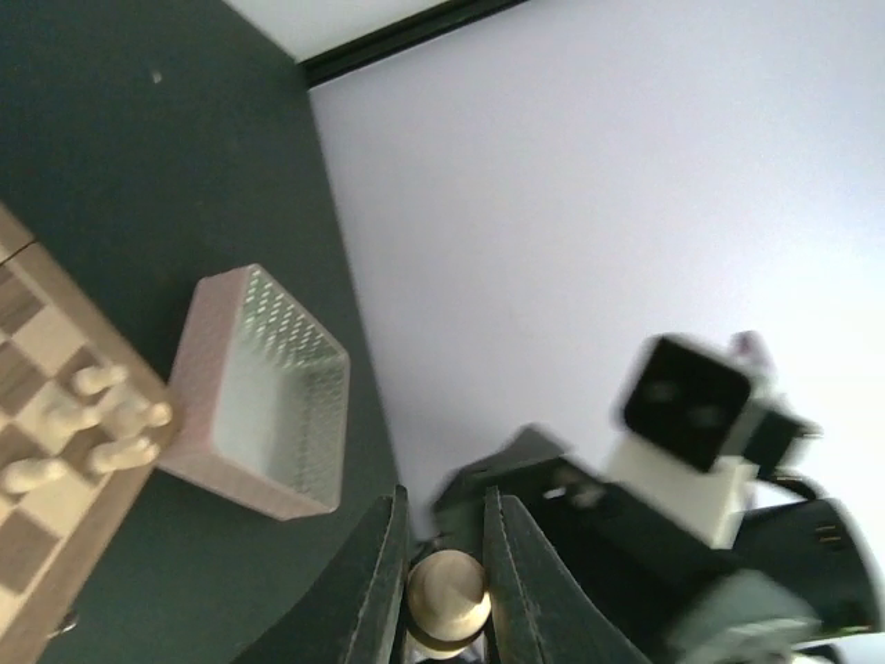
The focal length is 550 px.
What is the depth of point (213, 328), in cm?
42.0
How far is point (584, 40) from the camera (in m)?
0.722
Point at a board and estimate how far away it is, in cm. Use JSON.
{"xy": [60, 524], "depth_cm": 28.2}
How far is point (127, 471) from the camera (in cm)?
32.8
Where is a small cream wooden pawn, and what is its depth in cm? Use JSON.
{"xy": [130, 453], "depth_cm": 29.9}
